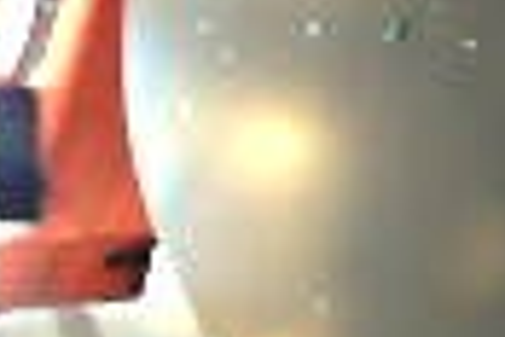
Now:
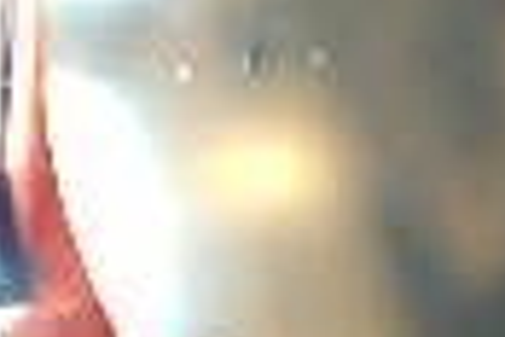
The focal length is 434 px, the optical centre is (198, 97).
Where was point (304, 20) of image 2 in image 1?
[461, 6]
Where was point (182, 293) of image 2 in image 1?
[264, 238]
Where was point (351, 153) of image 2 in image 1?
[485, 135]
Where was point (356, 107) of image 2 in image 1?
[499, 95]
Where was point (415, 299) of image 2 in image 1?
out of view
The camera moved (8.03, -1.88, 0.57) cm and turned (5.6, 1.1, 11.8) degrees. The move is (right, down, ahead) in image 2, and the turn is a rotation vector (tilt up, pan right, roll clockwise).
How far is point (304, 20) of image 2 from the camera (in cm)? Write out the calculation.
Same point in image 1: (461, 6)
Lens distortion: too large to triangulate
Estimated depth ≈ 23.2 cm
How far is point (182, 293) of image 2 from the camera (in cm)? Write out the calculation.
Same point in image 1: (264, 238)
Lens distortion: too large to triangulate
Estimated depth ≈ 30.6 cm
